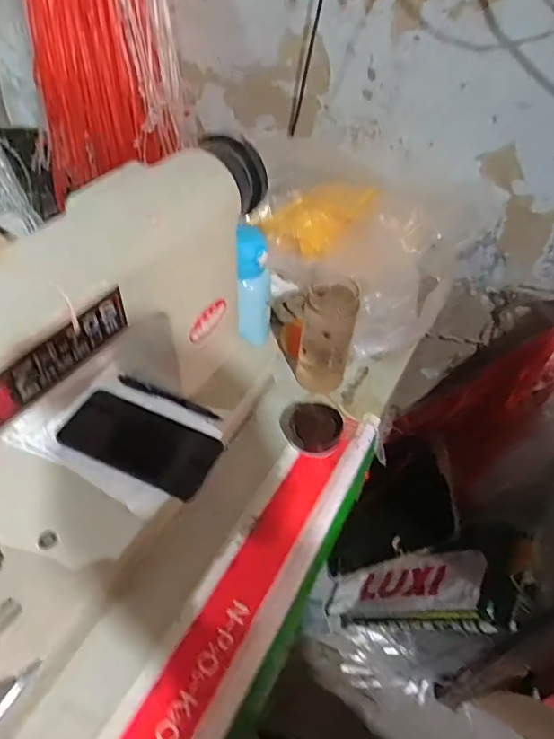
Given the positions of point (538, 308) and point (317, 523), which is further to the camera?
point (538, 308)

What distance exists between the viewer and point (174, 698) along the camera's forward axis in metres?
0.426

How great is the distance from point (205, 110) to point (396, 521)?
904 millimetres

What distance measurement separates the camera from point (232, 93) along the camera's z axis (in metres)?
0.935

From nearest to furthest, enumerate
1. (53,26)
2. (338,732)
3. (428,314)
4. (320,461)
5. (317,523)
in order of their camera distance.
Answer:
1. (317,523)
2. (320,461)
3. (428,314)
4. (53,26)
5. (338,732)

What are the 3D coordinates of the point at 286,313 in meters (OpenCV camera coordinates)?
(0.014, -0.080, 0.727)

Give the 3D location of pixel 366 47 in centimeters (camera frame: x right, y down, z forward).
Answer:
(13.9, -49.9, 78.3)

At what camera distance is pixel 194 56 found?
916 millimetres

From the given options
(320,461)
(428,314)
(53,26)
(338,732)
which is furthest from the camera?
(338,732)

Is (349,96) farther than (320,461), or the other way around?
(349,96)

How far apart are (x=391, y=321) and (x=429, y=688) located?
30.93 inches

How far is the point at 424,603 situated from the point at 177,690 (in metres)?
0.614

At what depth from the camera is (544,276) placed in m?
0.840

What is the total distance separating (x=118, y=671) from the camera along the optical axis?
0.459 metres

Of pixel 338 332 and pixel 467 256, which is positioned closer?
pixel 338 332

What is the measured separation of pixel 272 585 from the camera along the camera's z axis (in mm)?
490

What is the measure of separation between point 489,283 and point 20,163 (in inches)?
43.46

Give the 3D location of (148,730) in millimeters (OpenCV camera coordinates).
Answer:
(-104, 293, 411)

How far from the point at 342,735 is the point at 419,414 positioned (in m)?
0.653

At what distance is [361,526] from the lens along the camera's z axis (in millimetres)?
1095

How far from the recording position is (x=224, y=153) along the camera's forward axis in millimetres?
515

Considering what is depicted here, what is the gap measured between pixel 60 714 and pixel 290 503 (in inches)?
10.86

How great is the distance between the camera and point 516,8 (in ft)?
2.305
